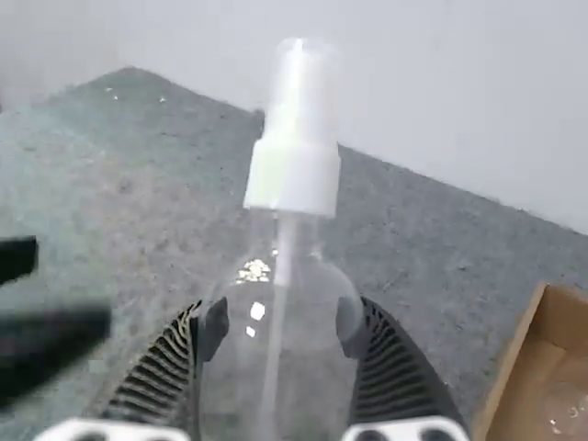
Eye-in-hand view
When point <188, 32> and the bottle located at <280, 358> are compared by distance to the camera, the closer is the bottle located at <280, 358>.
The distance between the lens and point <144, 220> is 15.7in.
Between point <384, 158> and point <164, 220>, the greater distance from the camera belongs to point <384, 158>.
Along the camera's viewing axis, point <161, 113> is 21.6in out.
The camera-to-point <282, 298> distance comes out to 4.1in.
